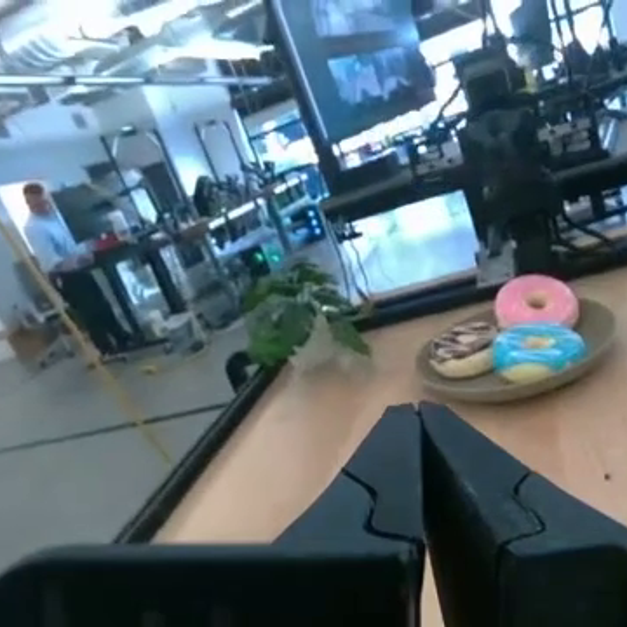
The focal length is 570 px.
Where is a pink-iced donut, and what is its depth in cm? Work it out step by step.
Pixel: (537, 298)
Edge pixels: (495, 302), (577, 300)
Apparent span = sqrt((577 - 495)^2 + (302 - 300)^2) = 82 px
Physical span: about 8.0 cm
Distance from the camera = focal length * physical span / apparent span = 570 * 8.0 / 82 = 55.6 cm
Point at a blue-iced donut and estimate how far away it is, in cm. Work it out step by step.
Pixel: (537, 349)
Edge pixels: (493, 353), (586, 353)
Apparent span = 586 - 493 = 93 px
Physical span: about 8.0 cm
Distance from the camera = focal length * physical span / apparent span = 570 * 8.0 / 93 = 49.0 cm
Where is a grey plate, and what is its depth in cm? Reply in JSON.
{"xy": [486, 389], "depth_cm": 49.2}
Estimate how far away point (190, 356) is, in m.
3.842
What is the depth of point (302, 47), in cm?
117.2
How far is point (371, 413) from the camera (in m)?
0.568
